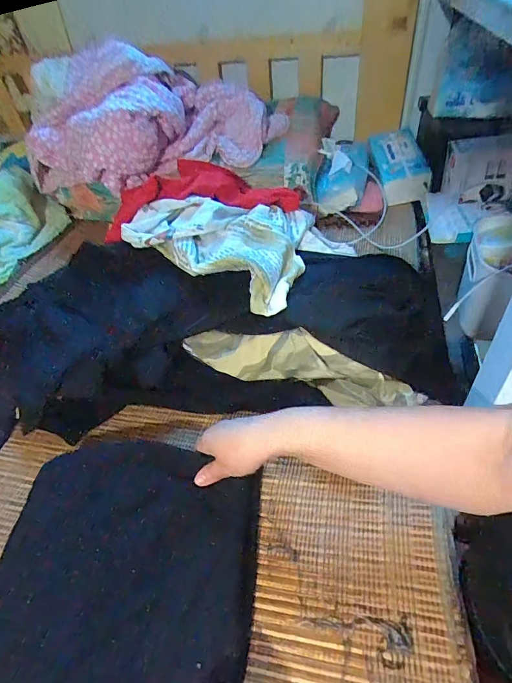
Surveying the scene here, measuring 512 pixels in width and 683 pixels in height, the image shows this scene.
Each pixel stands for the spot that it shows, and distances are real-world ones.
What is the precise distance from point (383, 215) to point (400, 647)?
0.681 meters

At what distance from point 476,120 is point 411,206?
7.91 inches

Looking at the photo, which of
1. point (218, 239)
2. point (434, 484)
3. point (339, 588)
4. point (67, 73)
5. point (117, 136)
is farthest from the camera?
point (67, 73)

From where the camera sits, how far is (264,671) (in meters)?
0.322

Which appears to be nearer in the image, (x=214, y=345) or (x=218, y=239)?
(x=214, y=345)

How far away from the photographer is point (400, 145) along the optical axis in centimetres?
80.9

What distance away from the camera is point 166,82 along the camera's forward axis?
2.748ft

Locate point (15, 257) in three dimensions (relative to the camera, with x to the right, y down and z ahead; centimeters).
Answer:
(-48.2, -16.8, 77.7)

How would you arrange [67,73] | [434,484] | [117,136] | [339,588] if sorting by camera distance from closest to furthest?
[434,484] → [339,588] → [117,136] → [67,73]

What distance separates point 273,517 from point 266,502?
0.018 metres

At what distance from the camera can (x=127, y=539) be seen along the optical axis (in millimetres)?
390

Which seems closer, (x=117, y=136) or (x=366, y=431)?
(x=366, y=431)

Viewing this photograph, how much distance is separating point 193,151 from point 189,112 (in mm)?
102

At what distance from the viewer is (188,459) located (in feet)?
1.426

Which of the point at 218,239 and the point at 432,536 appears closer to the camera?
the point at 432,536

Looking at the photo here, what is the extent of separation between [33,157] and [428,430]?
966 millimetres

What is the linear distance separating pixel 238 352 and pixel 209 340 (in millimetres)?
59

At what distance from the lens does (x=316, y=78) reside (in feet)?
3.515

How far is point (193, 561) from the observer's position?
14.78 inches

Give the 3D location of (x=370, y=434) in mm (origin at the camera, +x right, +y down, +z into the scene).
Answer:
(100, 81, 339)

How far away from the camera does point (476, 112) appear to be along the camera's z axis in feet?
2.464

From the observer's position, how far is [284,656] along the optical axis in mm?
326

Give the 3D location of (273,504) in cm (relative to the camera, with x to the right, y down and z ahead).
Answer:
(1.9, 17.5, 41.7)
